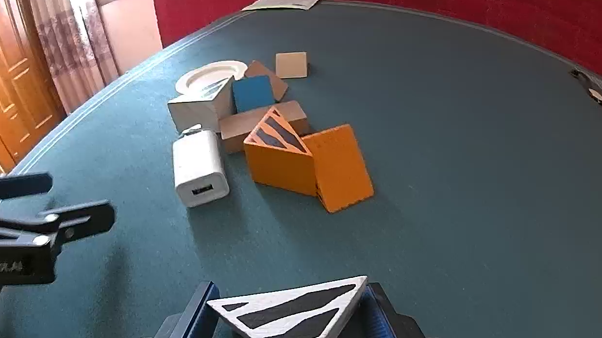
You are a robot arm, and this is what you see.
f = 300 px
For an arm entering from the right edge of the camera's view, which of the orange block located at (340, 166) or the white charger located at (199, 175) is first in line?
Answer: the orange block
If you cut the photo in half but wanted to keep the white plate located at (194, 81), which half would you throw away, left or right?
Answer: right
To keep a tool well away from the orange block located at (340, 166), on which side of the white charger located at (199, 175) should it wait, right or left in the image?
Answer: left
